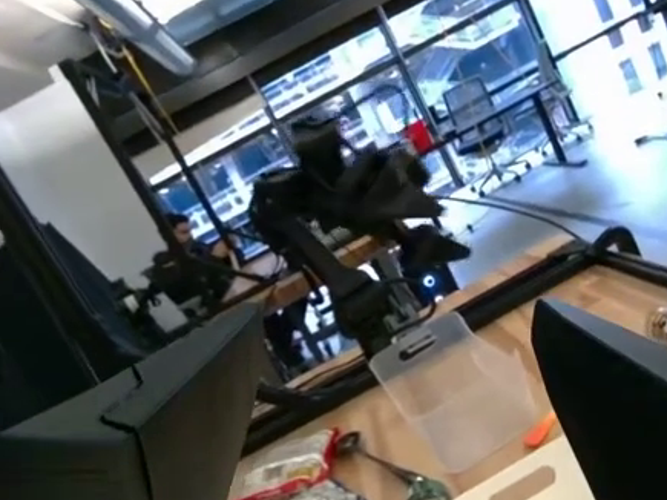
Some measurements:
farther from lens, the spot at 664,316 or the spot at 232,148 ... The spot at 232,148
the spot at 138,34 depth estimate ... 3.61 meters
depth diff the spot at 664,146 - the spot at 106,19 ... 0.59 meters
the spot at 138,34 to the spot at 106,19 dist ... 0.32 meters
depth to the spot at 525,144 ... 4.68 meters
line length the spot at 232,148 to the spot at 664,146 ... 3.66 meters
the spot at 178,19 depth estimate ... 4.10 meters
